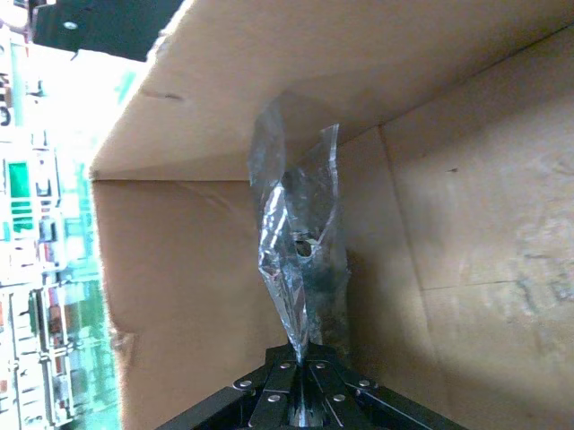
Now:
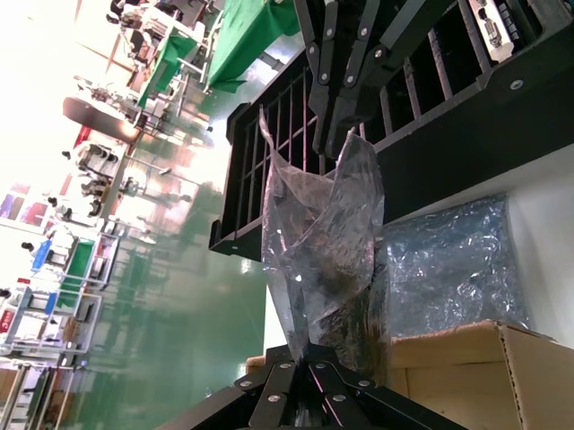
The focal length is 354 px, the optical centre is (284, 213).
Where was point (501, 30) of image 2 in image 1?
out of view
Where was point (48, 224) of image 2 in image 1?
out of view
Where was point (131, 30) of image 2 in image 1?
out of view
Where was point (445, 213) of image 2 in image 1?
out of view
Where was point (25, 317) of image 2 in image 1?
out of view
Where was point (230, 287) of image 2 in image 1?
hidden
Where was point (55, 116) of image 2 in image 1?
out of view
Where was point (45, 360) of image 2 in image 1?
[28, 284]
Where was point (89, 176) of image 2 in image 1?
out of view
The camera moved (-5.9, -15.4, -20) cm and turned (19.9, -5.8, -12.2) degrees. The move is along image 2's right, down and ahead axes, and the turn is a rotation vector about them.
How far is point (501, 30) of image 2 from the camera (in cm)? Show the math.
Match in image 1: out of view, so can't triangulate
Estimated depth ≈ 32.3 cm
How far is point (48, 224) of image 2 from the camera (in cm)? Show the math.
Match in image 1: out of view, so can't triangulate
Estimated depth ≈ 632.5 cm
